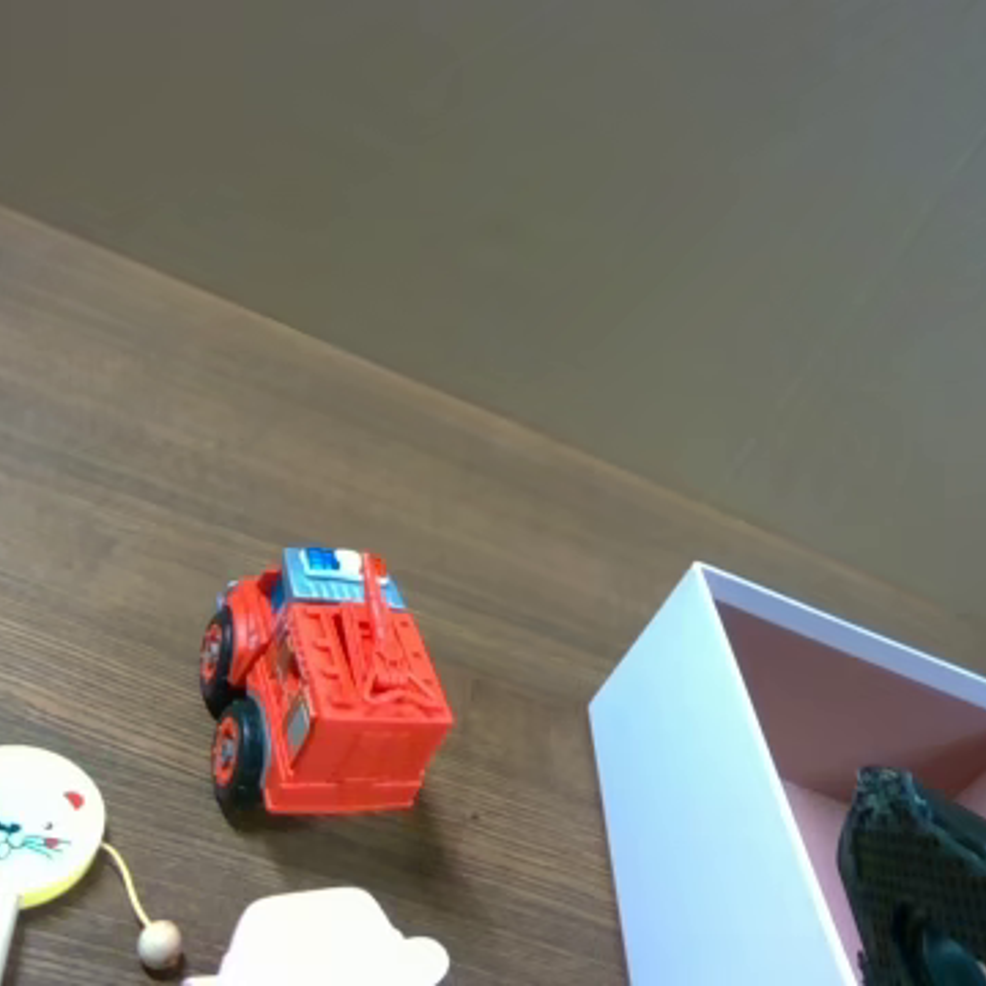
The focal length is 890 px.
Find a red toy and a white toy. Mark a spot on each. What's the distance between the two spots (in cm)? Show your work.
Red toy: pixel (319, 675), depth ≈ 26.0 cm
White toy: pixel (319, 940), depth ≈ 22.0 cm
Gap in the image plane ≈ 5.9 cm
Depth gap = 26.0 - 22.0 = 4.0 cm
Straight-line distance = sqrt(gap in the image plane^2 + depth gap^2) = sqrt(5.9^2 + 4.0^2) = 7.1 cm
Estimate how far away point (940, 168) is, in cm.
52.9
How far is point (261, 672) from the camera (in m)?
0.288
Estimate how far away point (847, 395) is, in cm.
61.3
